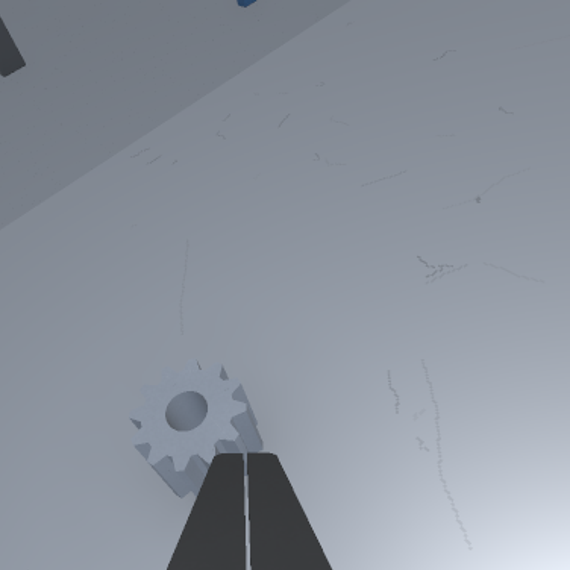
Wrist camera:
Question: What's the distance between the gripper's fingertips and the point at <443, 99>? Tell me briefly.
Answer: Looks like 18 centimeters.

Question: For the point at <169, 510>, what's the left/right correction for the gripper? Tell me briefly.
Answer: 2 centimeters to the left.

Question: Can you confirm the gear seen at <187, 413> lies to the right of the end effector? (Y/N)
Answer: N

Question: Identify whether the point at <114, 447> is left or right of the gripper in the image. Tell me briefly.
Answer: My answer: left.

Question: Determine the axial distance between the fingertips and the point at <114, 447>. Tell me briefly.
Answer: 3 centimeters forward.

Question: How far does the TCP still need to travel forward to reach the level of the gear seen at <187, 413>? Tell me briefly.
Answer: Approx. 3 centimeters.

